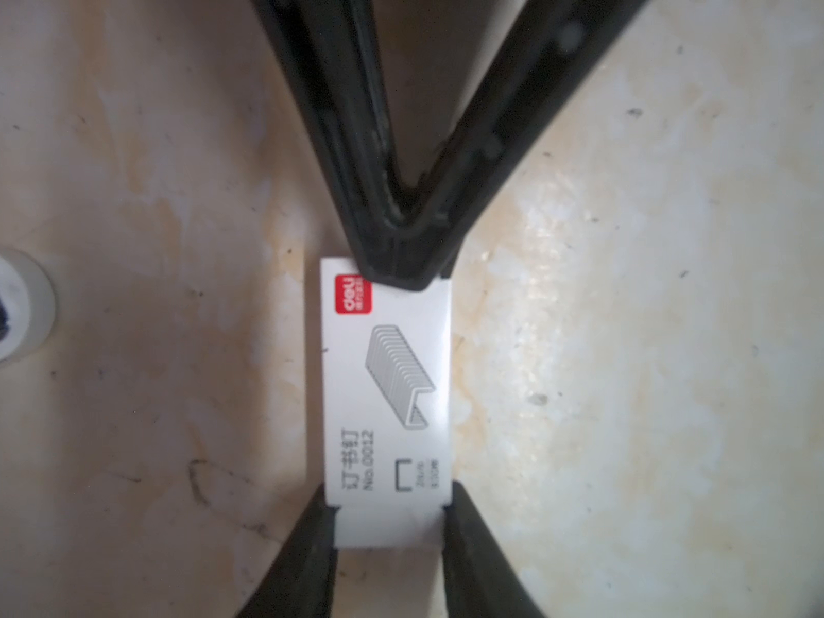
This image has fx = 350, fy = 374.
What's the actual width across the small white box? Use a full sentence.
Side to side, the width of the small white box is about 2.9 centimeters.

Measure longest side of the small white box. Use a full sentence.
The longest visible dimension of the small white box is 5.8 centimeters.

